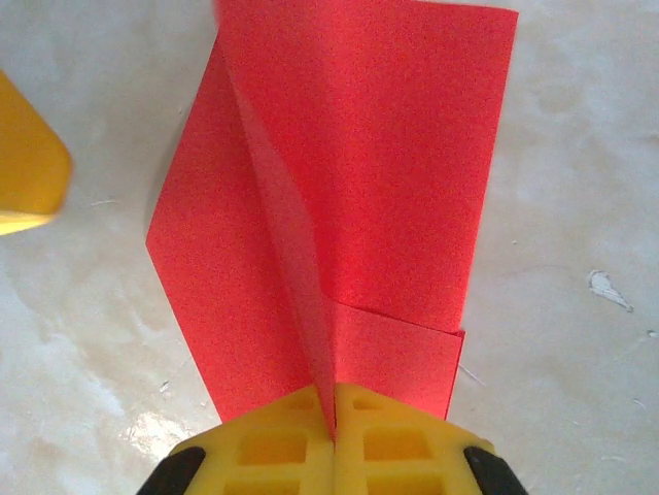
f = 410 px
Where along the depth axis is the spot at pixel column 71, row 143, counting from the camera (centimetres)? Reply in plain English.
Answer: The camera is 14.0 centimeters from the spot at pixel column 71, row 143.
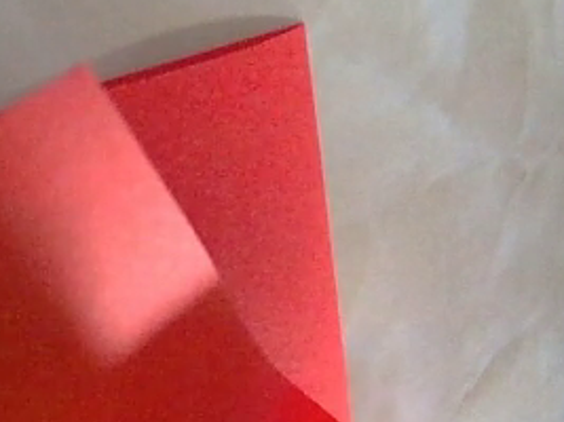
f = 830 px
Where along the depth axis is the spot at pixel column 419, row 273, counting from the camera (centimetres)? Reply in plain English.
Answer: The camera is 11.9 centimeters from the spot at pixel column 419, row 273.
